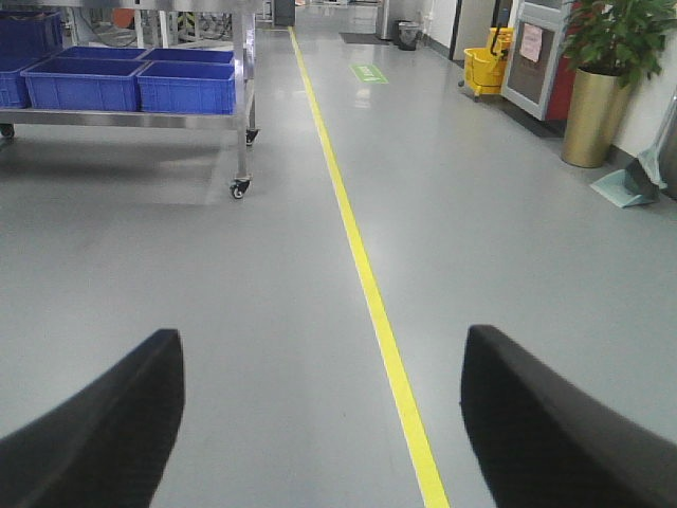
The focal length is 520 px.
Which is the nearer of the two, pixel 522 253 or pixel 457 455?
pixel 457 455

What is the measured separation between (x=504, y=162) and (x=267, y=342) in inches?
78.45

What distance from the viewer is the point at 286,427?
1.32 meters

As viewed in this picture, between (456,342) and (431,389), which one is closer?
(431,389)

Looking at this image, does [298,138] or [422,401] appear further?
[298,138]

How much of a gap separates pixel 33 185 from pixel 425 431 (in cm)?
208.0

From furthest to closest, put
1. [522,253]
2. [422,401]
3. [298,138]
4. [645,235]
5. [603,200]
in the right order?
[298,138] > [603,200] > [645,235] > [522,253] > [422,401]

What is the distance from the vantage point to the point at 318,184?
102.78 inches

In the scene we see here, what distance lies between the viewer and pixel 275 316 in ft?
5.56

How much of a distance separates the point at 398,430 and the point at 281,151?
6.442ft

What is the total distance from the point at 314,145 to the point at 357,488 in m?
2.21

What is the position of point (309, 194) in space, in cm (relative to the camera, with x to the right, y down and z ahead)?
(-9.0, -18.0, 251.7)

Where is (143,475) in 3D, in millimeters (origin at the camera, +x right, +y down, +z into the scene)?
(-38, 50, 108)

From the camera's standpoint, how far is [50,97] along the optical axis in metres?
2.22

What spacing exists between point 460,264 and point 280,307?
29.33 inches

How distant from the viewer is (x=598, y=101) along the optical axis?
2.81 metres

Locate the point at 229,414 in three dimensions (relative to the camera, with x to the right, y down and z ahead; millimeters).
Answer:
(-254, 468, 1342)

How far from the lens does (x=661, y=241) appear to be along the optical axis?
7.443 ft

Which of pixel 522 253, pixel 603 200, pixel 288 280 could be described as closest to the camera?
pixel 288 280

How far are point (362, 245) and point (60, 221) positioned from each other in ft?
4.07

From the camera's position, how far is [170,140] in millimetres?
3048

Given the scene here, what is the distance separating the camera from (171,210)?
90.57 inches

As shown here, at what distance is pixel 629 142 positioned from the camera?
2.87m
